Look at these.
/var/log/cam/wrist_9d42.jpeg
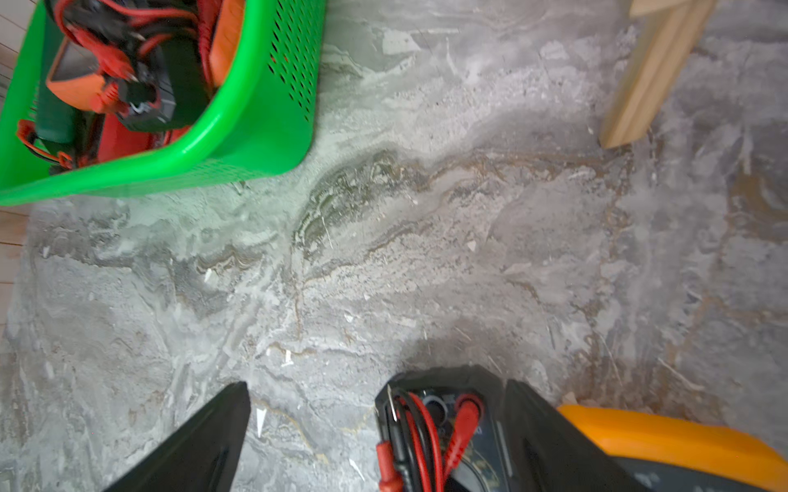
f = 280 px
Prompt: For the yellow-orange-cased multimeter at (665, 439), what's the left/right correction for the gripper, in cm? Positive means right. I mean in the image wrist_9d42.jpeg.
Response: 10.6

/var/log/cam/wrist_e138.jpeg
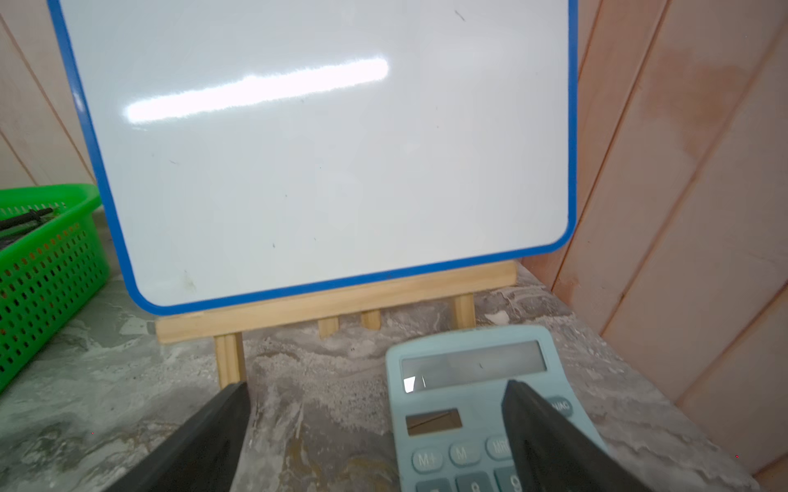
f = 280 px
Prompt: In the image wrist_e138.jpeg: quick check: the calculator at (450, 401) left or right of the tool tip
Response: right

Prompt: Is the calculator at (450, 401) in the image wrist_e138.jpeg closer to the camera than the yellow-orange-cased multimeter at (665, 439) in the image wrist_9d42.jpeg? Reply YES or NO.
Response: NO

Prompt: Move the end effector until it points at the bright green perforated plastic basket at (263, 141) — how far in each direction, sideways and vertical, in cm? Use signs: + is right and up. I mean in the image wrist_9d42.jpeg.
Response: -7.8, 6.2

